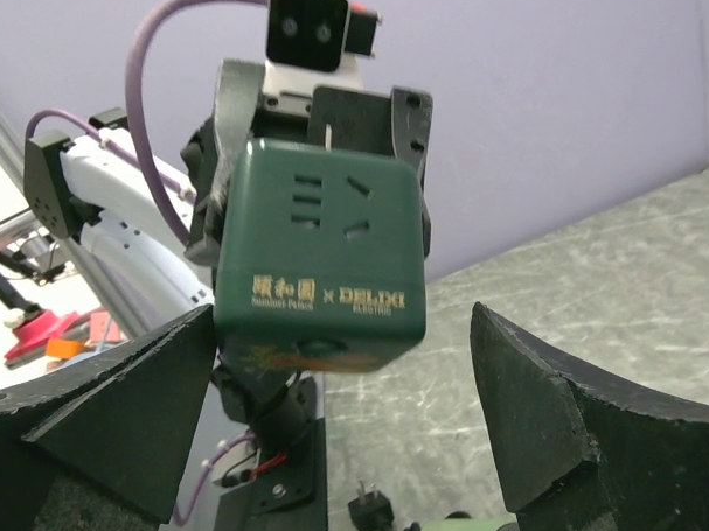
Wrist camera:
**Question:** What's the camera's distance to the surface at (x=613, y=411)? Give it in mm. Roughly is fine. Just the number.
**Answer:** 67

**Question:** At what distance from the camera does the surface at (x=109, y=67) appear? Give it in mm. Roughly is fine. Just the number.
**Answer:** 620

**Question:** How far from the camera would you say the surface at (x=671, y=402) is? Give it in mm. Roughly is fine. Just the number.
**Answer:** 75

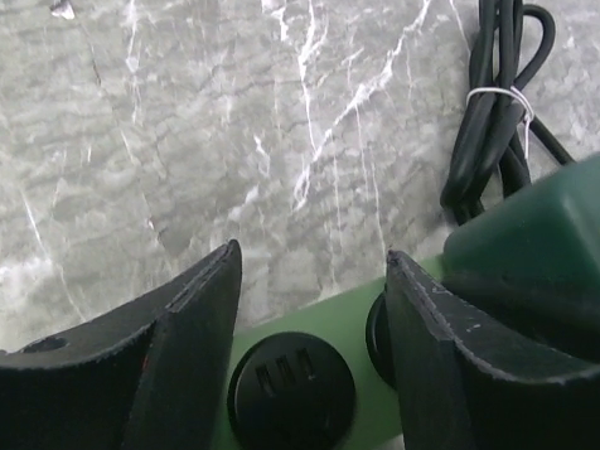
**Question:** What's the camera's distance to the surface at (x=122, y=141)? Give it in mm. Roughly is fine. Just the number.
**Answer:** 193

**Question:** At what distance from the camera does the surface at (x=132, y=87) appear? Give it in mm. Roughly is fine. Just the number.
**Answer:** 203

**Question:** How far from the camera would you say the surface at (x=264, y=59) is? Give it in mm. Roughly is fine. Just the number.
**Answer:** 230

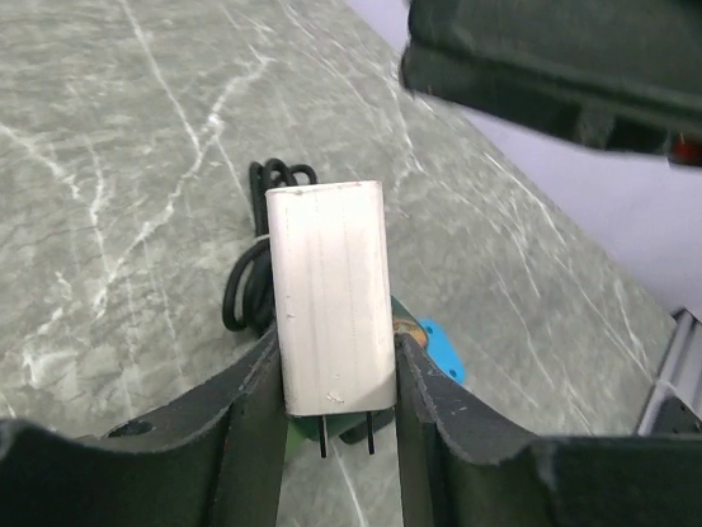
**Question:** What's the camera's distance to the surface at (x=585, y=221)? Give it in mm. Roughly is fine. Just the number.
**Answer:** 639

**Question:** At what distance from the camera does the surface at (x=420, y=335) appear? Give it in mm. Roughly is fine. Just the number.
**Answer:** 225

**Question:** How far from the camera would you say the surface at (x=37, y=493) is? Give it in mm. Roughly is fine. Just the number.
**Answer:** 38

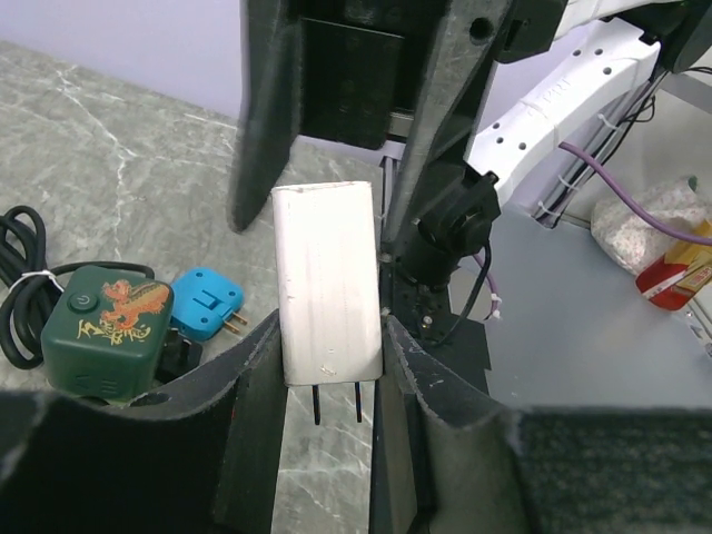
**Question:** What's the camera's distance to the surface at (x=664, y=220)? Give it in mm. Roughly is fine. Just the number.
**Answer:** 687

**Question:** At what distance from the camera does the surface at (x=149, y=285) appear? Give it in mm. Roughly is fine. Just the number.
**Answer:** 261

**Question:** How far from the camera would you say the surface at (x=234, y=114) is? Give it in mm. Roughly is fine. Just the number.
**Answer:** 687

